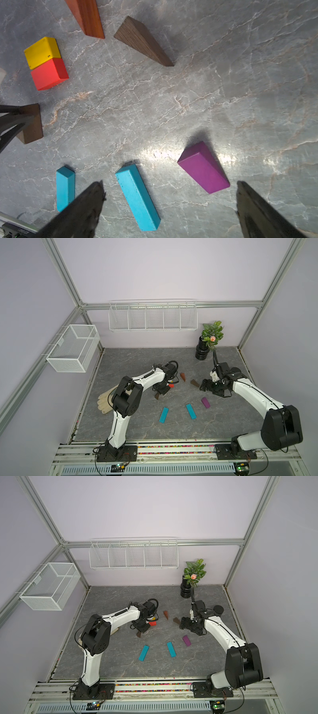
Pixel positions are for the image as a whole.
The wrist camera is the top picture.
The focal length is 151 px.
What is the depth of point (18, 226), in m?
0.402
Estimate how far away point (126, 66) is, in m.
0.195
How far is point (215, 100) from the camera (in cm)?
16.4
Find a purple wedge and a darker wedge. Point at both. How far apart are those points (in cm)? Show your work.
Purple wedge: at (203, 168), depth ≈ 16.3 cm
Darker wedge: at (144, 42), depth ≈ 14.8 cm
Difference in the image plane ≈ 13.6 cm
Depth difference = 16.3 - 14.8 = 1.5 cm
Distance = √(difference in the image plane² + depth difference²) = √(13.6² + 1.5²) = 13.7 cm
